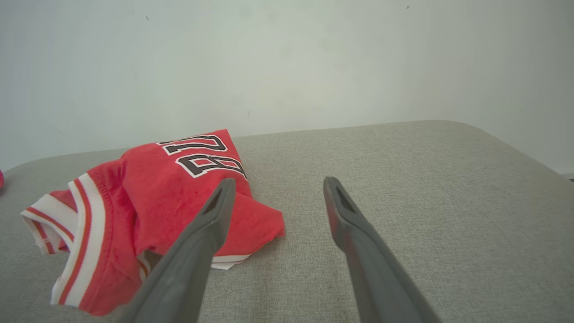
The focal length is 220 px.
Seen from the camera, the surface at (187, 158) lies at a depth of 18.9 cm.
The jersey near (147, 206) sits 15.5 cm from the camera.
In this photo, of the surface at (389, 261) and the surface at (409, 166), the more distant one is the surface at (409, 166).
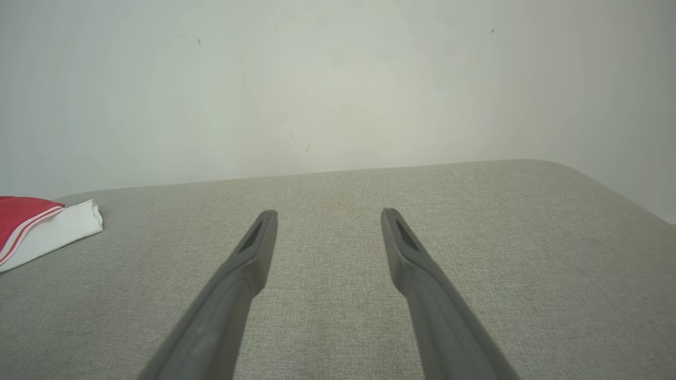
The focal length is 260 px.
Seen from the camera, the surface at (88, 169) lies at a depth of 67.4 cm.
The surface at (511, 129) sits 54.6 cm from the camera.
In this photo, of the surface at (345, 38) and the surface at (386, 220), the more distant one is the surface at (345, 38).
